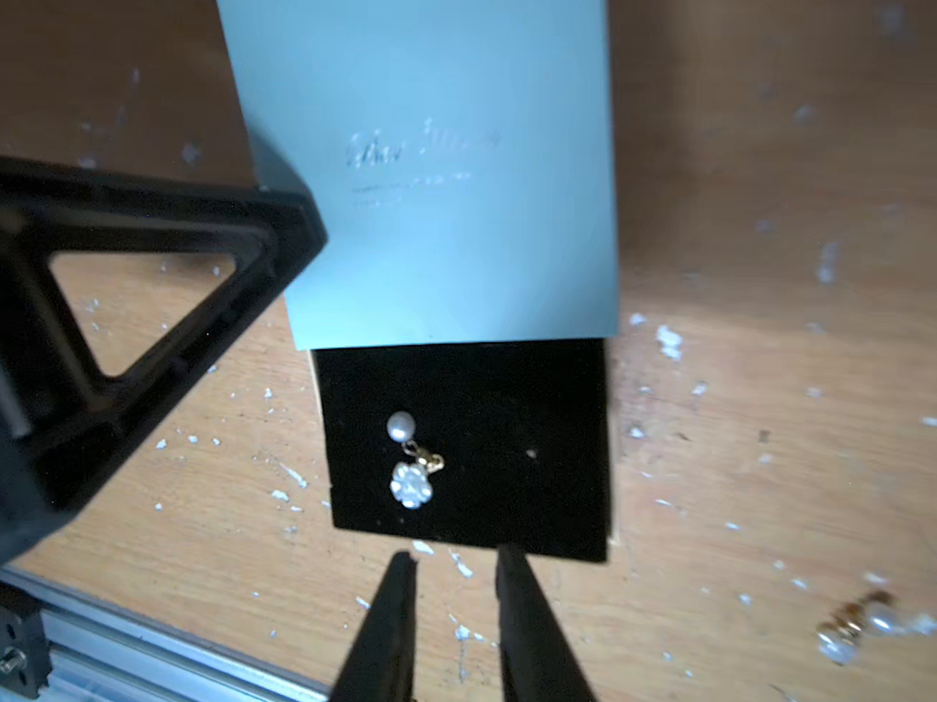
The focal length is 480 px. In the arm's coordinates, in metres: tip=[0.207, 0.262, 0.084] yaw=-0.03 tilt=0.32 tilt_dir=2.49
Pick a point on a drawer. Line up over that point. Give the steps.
Drawer: at (538, 396)
Where the gripper would land: (498, 456)
Error right in the image ≈ 0.009 m
Error up in the image ≈ 0.018 m
Image right, in the arm's axes = (cos(yaw), sin(yaw)) = (cos(-0.03), sin(-0.03)) = (1.000, -0.030)
Image up, in the arm's axes = (-sin(yaw), cos(yaw)) = (0.030, 1.000)
Move = error right · image right + error up · image up = 0.009 · (1.000, -0.030) + 0.018 · (0.030, 1.000) = (0.010, 0.018) m
Goal = tip + move = (0.207, 0.262) + (0.010, 0.018) = (0.217, 0.280) m
Distance to move = √(0.010² + 0.018²) = 0.021 m
Lined up to begin with (within 0.02 m)? 0.021 ≥ 0.02, so no
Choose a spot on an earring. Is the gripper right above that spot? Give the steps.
Earring: at (417, 472)
Where the gripper would land: (498, 456)
Error right in the image ≈ -0.024 m
Error up in the image ≈ -0.009 m
Image right, in the arm's axes = (cos(yaw), sin(yaw)) = (cos(-0.03), sin(-0.03)) = (1.000, -0.030)
Image up, in the arm's axes = (-sin(yaw), cos(yaw)) = (0.030, 1.000)
Move = error right · image right + error up · image up = -0.024 · (1.000, -0.030) + (-0.009) · (0.030, 1.000) = (-0.024, -0.008) m
Goal = tip + move = (0.207, 0.262) + (-0.024, -0.008) = (0.183, 0.254) m
Distance to move = √((-0.024)² + (-0.008)²) = 0.025 m
Lined up (within 0.02 m)? 0.025 ≥ 0.02, so no
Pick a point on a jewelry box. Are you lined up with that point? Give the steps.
Jewelry box: at (420, 63)
Where the gripper would land: (498, 456)
Error right in the image ≈ -0.022 m
Error up in the image ≈ 0.094 m
Image right, in the arm's axes = (cos(yaw), sin(yaw)) = (cos(-0.03), sin(-0.03)) = (1.000, -0.030)
Image up, in the arm's axes = (-sin(yaw), cos(yaw)) = (0.030, 1.000)
Move = error right · image right + error up · image up = -0.022 · (1.000, -0.030) + 0.094 · (0.030, 1.000) = (-0.019, 0.095) m
Goal = tip + move = (0.207, 0.262) + (-0.019, 0.095) = (0.188, 0.357) m
Distance to move = √((-0.019)² + 0.095²) = 0.097 m
Lined up (within 0.02 m)? 0.097 ≥ 0.02, so no
